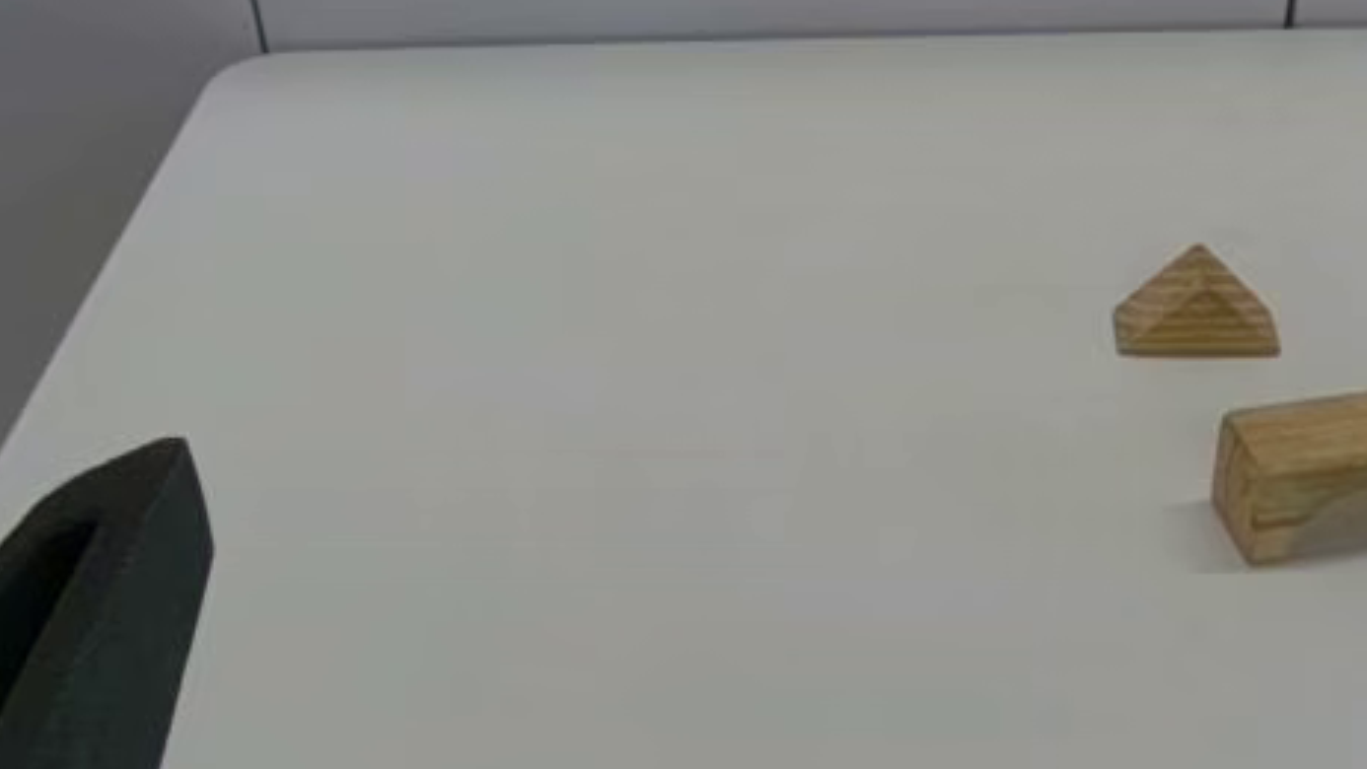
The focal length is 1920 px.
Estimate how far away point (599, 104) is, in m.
0.689
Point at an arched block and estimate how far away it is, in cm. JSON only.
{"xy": [1344, 471], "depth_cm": 47.3}
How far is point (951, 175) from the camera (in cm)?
64.2
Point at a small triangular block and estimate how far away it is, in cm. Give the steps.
Location: (1199, 306)
Opposite edges: (1119, 301), (1264, 301)
Size in the image = 1264 − 1119 = 145 px
Real size ≈ 4.2 cm
Distance from the camera = focal length × real size / size in the image = 1920 × 4.2 / 145 = 55.6 cm
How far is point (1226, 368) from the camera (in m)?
0.554
